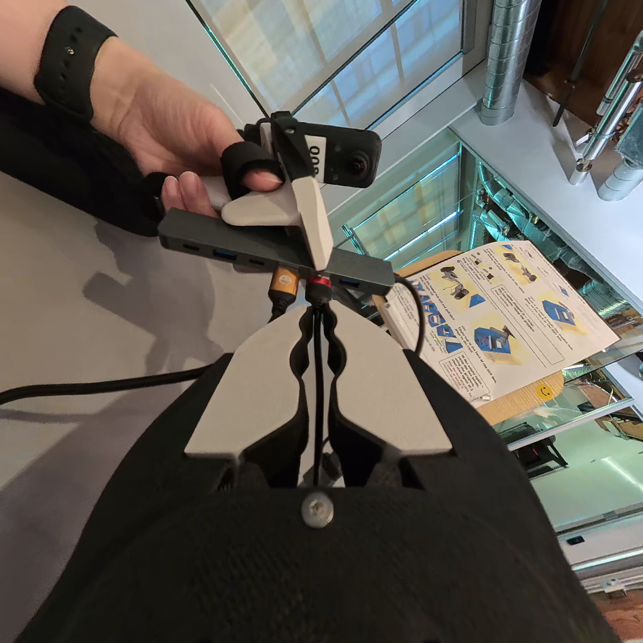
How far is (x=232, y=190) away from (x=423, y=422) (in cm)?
16.8

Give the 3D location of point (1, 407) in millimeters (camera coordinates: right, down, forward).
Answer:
(-142, 38, 119)

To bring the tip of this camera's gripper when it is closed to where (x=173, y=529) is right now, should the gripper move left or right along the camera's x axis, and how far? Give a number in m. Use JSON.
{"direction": "left", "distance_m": 0.025}

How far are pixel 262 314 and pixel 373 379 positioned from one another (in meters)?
0.31

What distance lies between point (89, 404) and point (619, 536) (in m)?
4.64

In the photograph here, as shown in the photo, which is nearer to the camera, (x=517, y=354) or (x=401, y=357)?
(x=401, y=357)

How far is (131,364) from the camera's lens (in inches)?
7.08

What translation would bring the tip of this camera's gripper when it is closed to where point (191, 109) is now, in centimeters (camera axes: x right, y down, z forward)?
(-8.4, -13.2, 3.1)

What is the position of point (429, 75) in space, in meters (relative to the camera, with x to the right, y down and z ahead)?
(1.180, -2.691, 2.947)

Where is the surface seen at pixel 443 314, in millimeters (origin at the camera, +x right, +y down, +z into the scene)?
(244, -14, 537)

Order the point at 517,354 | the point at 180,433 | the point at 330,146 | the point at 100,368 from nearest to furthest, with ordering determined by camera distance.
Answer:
1. the point at 180,433
2. the point at 100,368
3. the point at 330,146
4. the point at 517,354

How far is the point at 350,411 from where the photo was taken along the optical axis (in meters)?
0.07

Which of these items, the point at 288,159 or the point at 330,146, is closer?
the point at 288,159

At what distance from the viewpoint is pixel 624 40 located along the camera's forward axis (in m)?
2.20

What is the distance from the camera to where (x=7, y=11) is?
145 mm

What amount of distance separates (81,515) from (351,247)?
4.72 meters

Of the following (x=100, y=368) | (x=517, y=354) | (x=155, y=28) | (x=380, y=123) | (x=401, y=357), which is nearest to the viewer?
(x=401, y=357)

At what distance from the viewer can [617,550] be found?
9.004 feet

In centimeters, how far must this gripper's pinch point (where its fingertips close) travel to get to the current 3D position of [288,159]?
9.6

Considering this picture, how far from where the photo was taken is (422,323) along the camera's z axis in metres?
0.35

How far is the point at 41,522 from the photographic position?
0.11 meters

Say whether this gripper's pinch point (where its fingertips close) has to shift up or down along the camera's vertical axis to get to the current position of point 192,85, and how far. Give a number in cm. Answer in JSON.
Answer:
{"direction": "up", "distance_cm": 189.9}

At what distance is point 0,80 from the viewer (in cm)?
16.0

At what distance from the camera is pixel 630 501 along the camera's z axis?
2.90 metres

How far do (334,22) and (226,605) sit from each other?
3.38 meters

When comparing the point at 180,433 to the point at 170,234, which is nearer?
the point at 180,433

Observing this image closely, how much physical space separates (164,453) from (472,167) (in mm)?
5354
